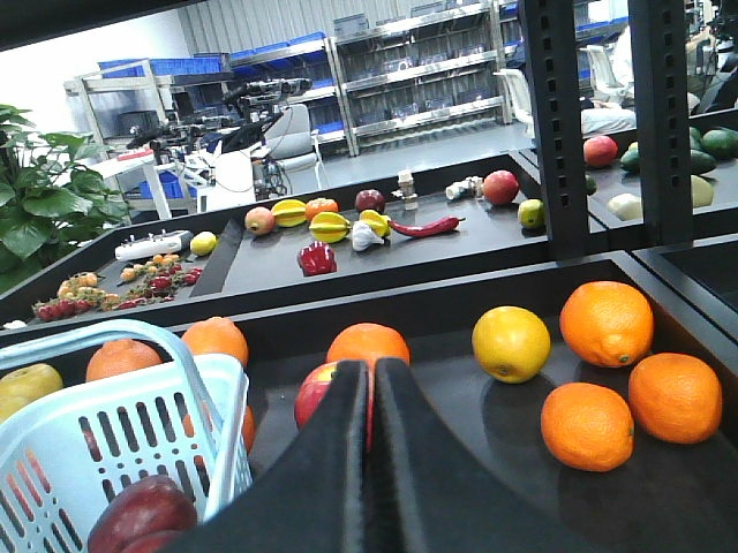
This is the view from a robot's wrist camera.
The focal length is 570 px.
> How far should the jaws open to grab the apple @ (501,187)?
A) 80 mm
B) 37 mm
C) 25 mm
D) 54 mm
A
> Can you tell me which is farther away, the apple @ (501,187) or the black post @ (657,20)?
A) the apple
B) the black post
A
